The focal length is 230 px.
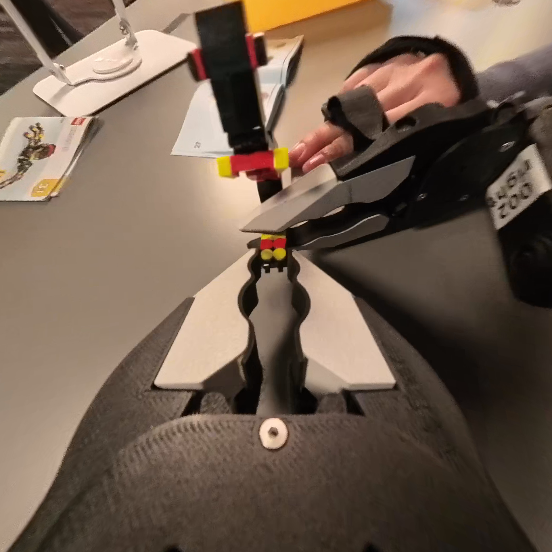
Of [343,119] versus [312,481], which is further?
[343,119]

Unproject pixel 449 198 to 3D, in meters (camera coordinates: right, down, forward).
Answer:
(0.116, -0.052, 0.155)

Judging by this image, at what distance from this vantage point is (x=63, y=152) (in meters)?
0.272

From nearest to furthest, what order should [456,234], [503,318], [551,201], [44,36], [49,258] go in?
[551,201]
[503,318]
[456,234]
[49,258]
[44,36]

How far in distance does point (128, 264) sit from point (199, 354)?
16.8 cm

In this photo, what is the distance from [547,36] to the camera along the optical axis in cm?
28.9

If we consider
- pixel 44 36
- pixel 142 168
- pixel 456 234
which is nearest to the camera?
pixel 456 234

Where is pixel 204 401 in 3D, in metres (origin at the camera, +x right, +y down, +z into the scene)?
(-0.018, 0.032, 0.060)

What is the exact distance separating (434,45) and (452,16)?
35.9 centimetres

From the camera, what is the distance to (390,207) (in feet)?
0.523

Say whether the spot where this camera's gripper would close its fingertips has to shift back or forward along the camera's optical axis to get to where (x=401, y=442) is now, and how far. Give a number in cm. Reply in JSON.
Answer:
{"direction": "back", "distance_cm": 10.3}

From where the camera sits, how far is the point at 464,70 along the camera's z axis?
0.128 metres

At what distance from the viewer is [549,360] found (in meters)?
0.140

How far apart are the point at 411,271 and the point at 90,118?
39.9cm

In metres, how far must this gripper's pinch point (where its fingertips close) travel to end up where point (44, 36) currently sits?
3.167

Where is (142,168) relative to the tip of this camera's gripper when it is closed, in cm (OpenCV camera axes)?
(-14.7, -10.3, 10.2)

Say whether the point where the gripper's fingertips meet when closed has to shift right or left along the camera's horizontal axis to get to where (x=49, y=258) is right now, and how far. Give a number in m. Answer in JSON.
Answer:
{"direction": "left", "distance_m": 0.207}

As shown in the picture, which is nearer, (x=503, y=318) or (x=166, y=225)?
(x=503, y=318)

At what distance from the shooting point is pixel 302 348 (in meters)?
0.074

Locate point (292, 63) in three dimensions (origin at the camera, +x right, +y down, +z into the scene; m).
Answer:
(0.023, -0.292, 0.318)

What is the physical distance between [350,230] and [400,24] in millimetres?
404

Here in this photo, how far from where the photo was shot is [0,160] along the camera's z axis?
0.902 ft

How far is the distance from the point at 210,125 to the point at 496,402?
34.5cm

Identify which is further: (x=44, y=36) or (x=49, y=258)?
(x=44, y=36)

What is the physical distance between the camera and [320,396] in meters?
0.072

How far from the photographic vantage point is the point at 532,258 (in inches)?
4.63

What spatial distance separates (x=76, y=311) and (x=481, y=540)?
242 millimetres
